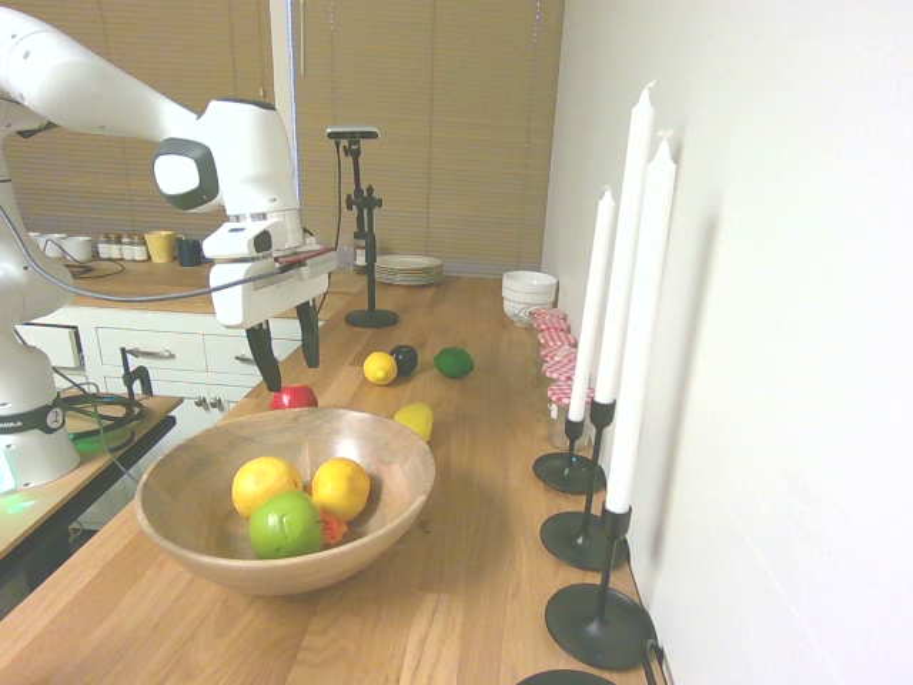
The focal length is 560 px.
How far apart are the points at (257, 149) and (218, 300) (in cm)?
17.8
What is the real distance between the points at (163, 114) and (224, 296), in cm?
33.8
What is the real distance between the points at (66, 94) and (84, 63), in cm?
4.6
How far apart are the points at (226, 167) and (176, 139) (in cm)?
7.7
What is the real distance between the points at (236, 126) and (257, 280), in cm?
17.3
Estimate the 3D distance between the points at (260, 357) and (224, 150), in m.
0.246
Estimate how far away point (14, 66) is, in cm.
69.6
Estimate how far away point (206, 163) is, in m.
0.644
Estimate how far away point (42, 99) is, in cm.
70.3
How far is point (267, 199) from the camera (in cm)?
65.3
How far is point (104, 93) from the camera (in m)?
0.725
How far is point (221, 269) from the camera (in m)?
0.628
